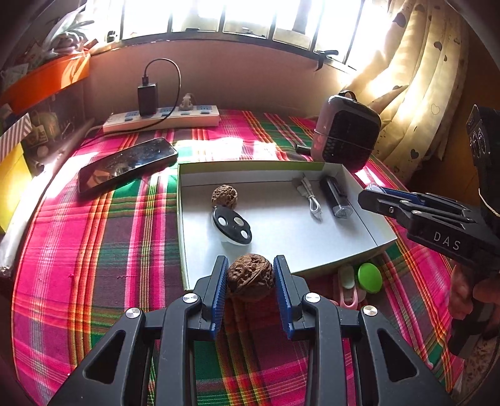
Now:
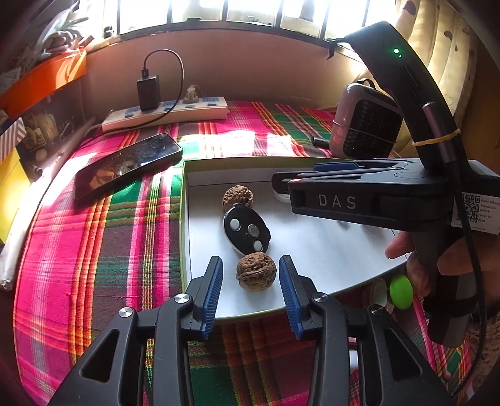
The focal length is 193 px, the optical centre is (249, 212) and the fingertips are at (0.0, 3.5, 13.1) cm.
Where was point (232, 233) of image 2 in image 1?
[221, 225]
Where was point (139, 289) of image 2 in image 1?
[138, 270]
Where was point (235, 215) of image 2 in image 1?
[222, 211]
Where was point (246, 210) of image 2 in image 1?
[231, 206]
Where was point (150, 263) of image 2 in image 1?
[148, 248]
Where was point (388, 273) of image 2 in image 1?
[356, 259]
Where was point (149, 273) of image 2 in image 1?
[147, 256]
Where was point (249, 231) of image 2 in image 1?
[235, 222]
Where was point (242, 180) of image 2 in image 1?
[230, 180]
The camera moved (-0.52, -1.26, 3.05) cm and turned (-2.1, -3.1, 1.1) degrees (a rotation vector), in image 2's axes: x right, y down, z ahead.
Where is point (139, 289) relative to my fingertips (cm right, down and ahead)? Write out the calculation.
Match in image 1: (138, 270)
Lens distortion: too large to triangulate
Estimated depth ≈ 12.6 cm
Right of the camera ≈ -8.8 cm
Down from the camera ≈ 6.2 cm
Offset = (right, down, depth) − fingertips = (-8.8, 6.2, 12.6) − (0.0, 3.5, 13.1) = (-8.8, 2.7, -0.5) cm
Would closing now pinch that exact spot? no
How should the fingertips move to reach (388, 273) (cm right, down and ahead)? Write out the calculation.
Match in image 1: (356, 259)
Lens distortion: too large to triangulate
Estimated depth ≈ 13.3 cm
Right of the camera ≈ 12.3 cm
Down from the camera ≈ 5.4 cm
Offset = (right, down, depth) − fingertips = (12.3, 5.4, 13.3) − (0.0, 3.5, 13.1) = (12.3, 1.9, 0.2) cm
Would closing now pinch that exact spot? no
